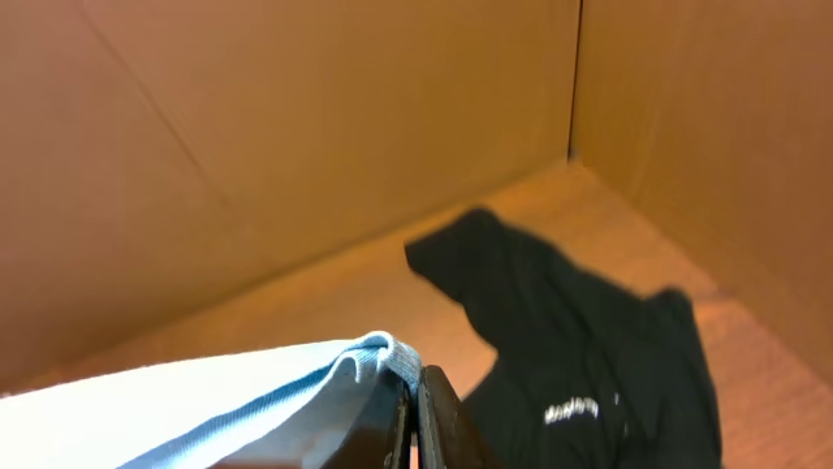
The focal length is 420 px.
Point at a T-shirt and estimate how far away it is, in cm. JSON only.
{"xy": [594, 397], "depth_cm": 57.0}
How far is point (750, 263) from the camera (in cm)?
58.3
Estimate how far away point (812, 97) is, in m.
0.434
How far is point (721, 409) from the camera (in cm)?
54.3
